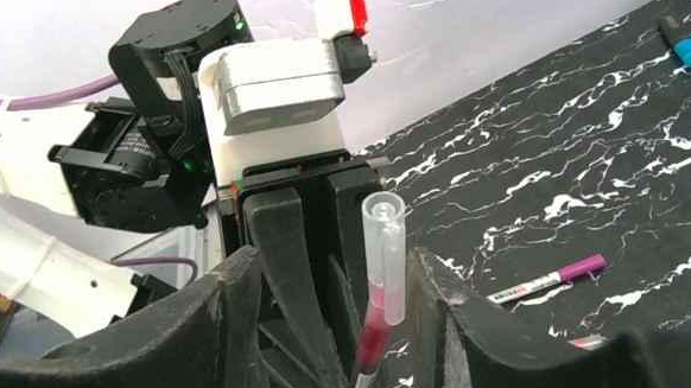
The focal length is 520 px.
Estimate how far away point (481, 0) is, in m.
0.699
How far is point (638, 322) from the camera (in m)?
0.423
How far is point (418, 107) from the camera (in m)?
0.752
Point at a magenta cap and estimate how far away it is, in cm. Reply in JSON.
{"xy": [588, 265], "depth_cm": 46.5}
